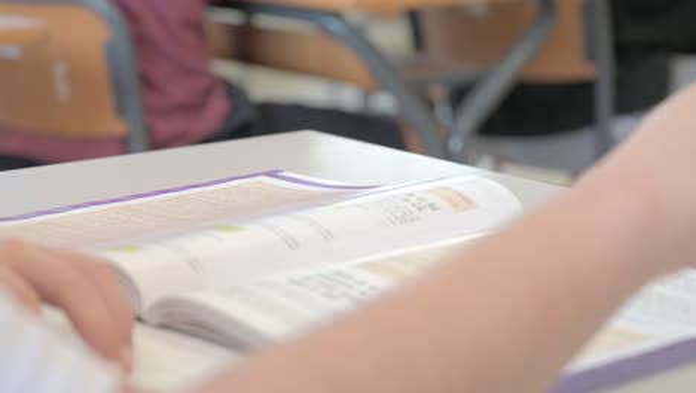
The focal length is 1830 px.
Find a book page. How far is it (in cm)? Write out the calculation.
Position in the image: (317, 237)
Edges: (106, 258), (513, 198)
Size in pixels = sqrt((513 - 106)^2 + (258 - 198)^2) = 411 px
Real size: about 23.0 cm
Distance from the camera = focal length * real size / size in pixels = 1830 * 23.0 / 411 = 102.4 cm
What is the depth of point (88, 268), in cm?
87.8
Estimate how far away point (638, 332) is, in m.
0.91
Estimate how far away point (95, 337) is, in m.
0.84
